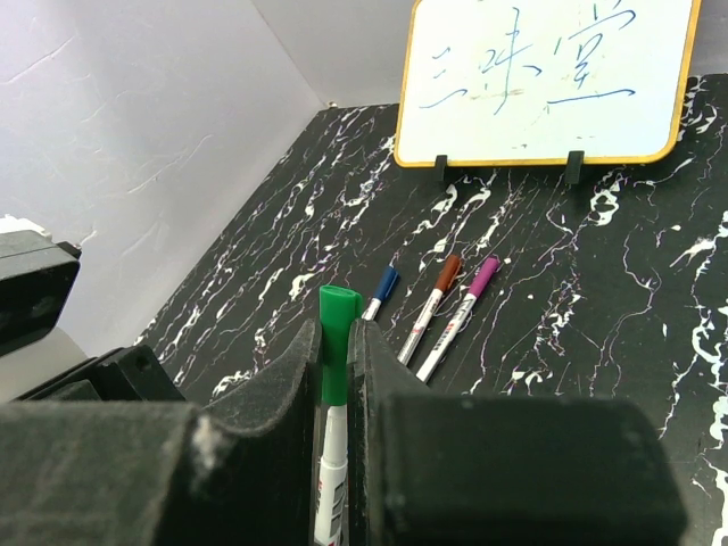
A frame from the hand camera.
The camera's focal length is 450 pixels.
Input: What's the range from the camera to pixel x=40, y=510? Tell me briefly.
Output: The estimated depth of pixel x=40, y=510 from the camera is 2.9 centimetres.
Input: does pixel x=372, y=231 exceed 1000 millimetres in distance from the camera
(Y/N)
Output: N
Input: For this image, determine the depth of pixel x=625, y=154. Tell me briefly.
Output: From the viewpoint of this photo, pixel x=625, y=154 is 39.0 centimetres away.
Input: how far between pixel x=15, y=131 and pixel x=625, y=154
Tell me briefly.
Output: A string stretched from pixel x=15, y=131 to pixel x=625, y=154 would measure 70.1 centimetres.
